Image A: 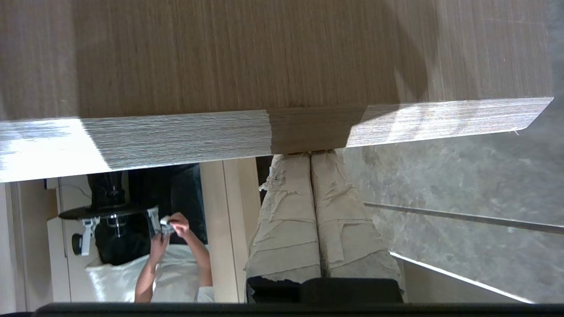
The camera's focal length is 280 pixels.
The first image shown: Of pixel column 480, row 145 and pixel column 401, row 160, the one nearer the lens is pixel column 480, row 145.
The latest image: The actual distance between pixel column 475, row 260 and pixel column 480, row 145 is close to 4.1 in.
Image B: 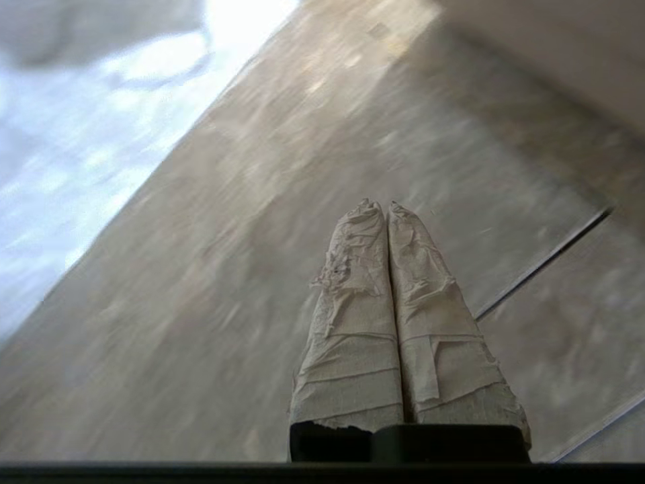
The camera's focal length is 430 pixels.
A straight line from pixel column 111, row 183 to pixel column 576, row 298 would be 21.4 in long.
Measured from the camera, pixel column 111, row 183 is 22.4 in away.
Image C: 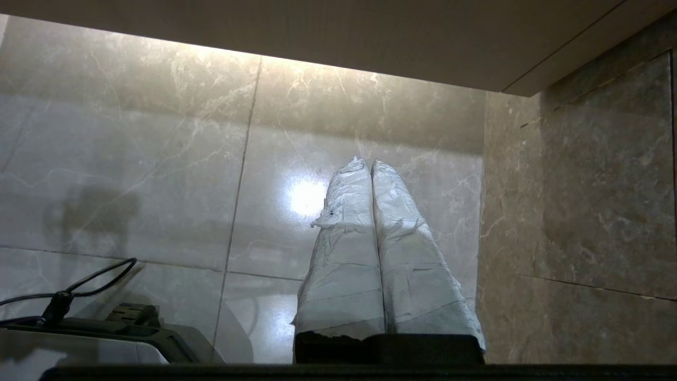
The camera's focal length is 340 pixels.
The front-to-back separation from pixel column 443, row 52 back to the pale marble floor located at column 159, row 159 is 9.0 in.
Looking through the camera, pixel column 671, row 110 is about 15.4 in away.
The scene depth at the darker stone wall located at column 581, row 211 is 19.7 in.
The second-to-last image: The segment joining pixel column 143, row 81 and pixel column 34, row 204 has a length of 8.3 in.
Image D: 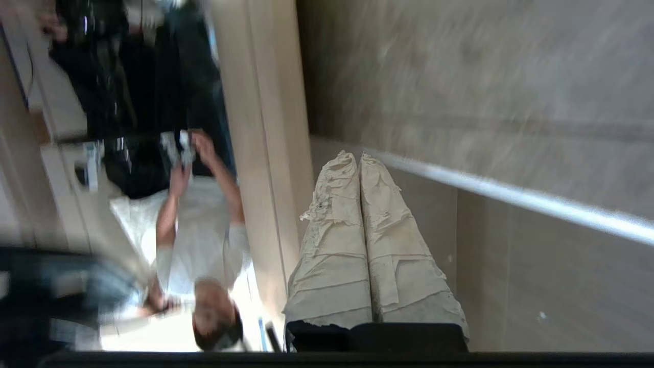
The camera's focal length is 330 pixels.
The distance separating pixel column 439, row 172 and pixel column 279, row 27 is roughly 14.5 in.
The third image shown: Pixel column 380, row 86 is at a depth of 32.4 in.
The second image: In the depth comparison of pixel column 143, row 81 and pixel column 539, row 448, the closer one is pixel column 539, row 448.
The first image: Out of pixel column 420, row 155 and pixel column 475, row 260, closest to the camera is pixel column 475, row 260.
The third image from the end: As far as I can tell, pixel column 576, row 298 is 8.9 in from the camera.
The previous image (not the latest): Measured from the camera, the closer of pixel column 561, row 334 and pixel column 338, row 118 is pixel column 561, row 334.
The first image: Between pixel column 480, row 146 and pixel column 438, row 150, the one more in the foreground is pixel column 480, row 146.
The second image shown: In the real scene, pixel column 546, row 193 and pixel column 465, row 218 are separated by 2.0 in, point to point.
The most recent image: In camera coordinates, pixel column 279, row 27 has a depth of 21.2 in.
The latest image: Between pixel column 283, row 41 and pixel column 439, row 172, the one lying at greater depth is pixel column 283, row 41.
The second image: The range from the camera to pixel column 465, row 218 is 10.9 in.
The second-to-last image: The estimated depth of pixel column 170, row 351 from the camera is 19.7 in.
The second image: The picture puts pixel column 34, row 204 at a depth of 21.6 in.
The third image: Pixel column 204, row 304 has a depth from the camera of 28.2 in.
